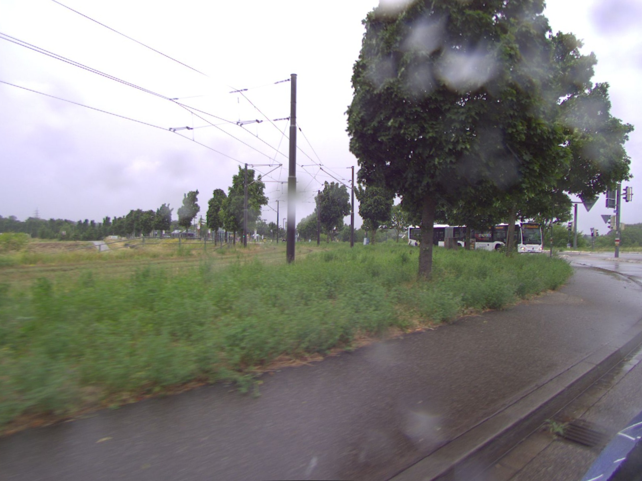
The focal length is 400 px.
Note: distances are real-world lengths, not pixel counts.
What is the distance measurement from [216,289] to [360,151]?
471 centimetres

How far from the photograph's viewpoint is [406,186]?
9.10 m

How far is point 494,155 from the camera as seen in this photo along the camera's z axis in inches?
311

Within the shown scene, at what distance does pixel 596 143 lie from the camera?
14971 millimetres

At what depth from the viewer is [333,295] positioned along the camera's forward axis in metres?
7.01

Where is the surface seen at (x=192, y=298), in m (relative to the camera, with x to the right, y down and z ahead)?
(-2.07, 0.89, 6.37)

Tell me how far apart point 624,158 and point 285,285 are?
1457 cm

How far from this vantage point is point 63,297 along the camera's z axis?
5873mm

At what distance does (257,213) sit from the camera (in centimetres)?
3976

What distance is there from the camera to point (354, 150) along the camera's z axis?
858cm

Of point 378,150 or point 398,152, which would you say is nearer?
point 398,152

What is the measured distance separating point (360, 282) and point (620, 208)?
120 feet

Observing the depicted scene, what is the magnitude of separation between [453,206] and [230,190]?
110ft

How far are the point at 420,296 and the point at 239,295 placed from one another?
2.97 metres

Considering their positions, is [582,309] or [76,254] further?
[76,254]

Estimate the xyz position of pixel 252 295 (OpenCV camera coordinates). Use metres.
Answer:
(-1.12, 0.86, 6.46)

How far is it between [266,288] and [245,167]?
3610 centimetres

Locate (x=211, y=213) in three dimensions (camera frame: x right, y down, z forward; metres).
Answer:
(-15.90, -3.85, 57.32)

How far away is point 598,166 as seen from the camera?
51.2ft

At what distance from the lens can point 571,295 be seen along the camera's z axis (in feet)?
28.8

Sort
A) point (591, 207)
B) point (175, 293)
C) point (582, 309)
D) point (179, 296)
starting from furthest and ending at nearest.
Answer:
point (591, 207)
point (582, 309)
point (179, 296)
point (175, 293)

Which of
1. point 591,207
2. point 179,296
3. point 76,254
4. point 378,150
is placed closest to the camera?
point 179,296

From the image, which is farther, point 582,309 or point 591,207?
point 591,207
